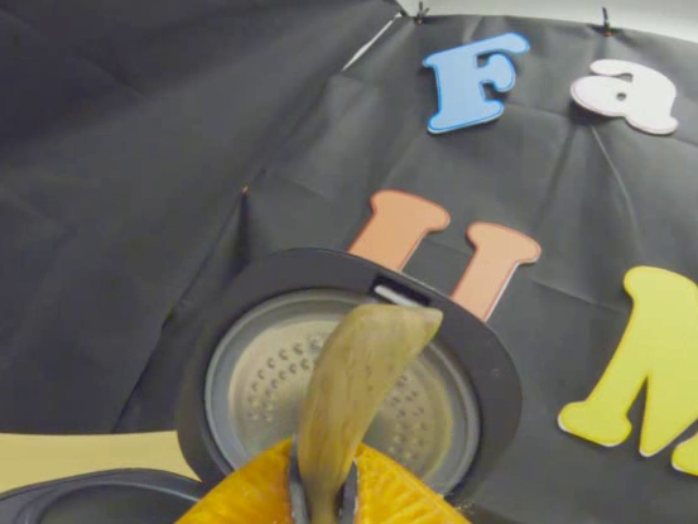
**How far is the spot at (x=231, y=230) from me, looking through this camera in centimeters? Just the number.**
95.0

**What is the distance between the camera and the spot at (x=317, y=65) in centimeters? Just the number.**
106.2

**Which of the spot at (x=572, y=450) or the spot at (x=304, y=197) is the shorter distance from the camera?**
spot at (x=572, y=450)

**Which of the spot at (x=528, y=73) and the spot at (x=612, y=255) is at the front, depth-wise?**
spot at (x=612, y=255)

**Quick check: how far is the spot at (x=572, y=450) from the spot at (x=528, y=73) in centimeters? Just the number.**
91.0

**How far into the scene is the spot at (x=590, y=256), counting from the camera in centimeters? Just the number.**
58.5

